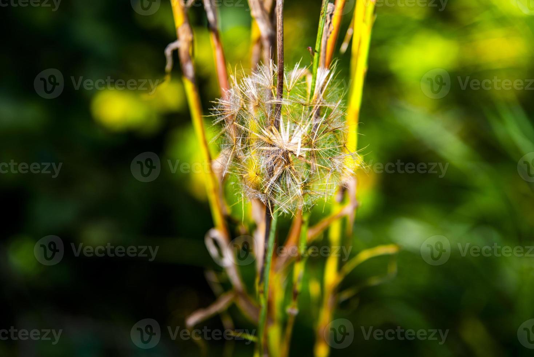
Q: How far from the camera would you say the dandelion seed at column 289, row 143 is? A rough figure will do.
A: Approximately 16 cm
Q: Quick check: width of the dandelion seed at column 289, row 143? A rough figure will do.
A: Approximately 5 cm
